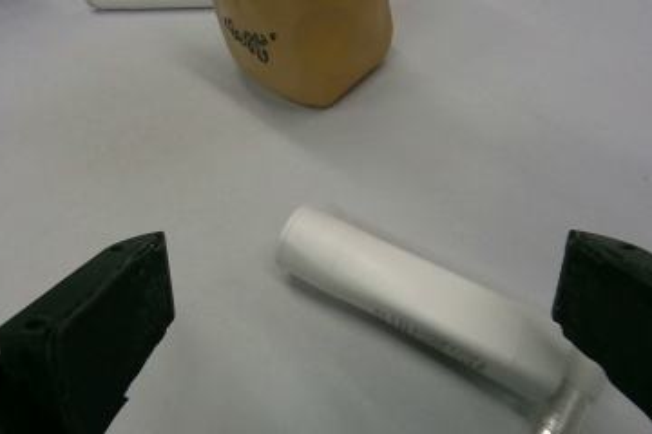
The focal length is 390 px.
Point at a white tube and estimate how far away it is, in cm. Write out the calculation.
Position in the image: (482, 328)
Edge pixels: (286, 224), (598, 390)
Apparent span = sqrt((598 - 286)**2 + (390 - 224)**2) = 353 px
True span ~ 10.0 cm
Depth = focal length * true span / apparent span = 390 * 10.0 / 353 = 11.0 cm
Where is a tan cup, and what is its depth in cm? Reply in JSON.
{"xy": [308, 46], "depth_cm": 15.6}
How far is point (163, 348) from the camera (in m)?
0.135
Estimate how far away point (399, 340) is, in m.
0.126
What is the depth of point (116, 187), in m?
0.178
